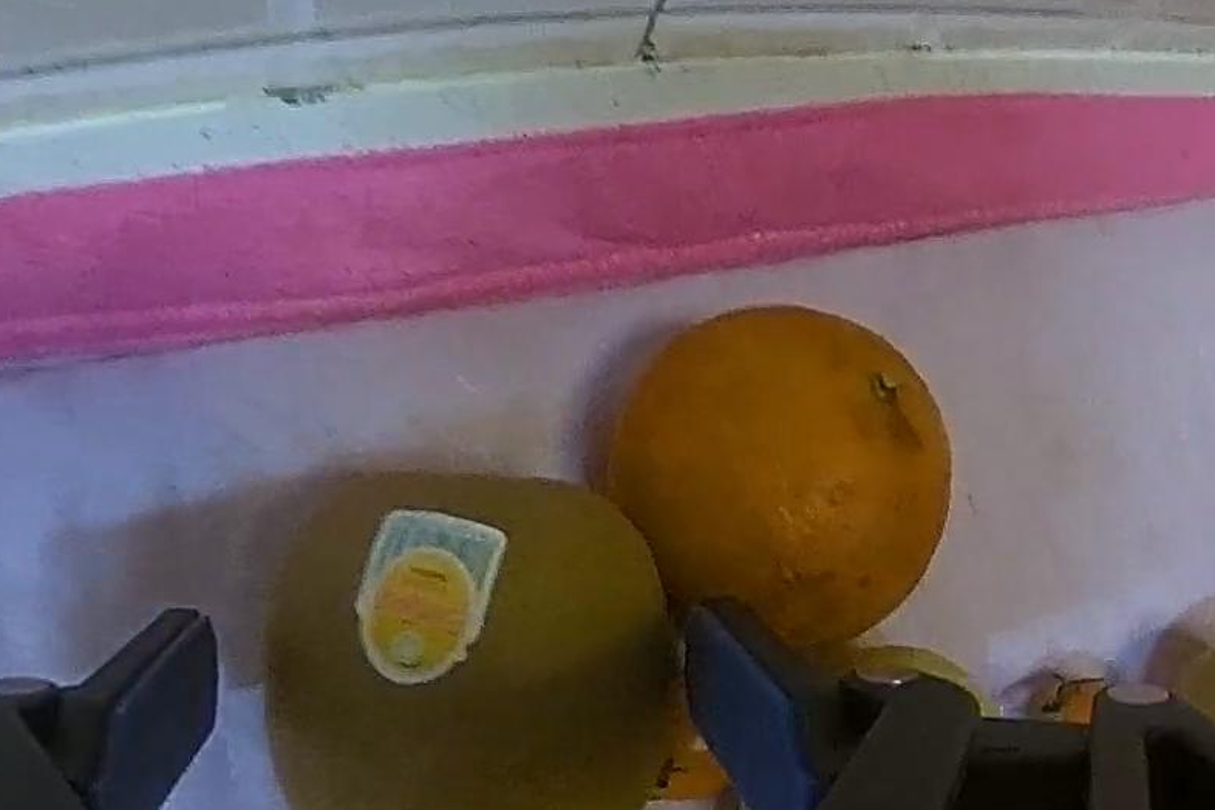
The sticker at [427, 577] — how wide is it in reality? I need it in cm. about 1.7 cm
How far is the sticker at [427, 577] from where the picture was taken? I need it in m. about 0.149 m
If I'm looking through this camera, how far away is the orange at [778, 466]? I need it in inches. about 6.6 in
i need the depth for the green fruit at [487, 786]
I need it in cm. about 14.3 cm
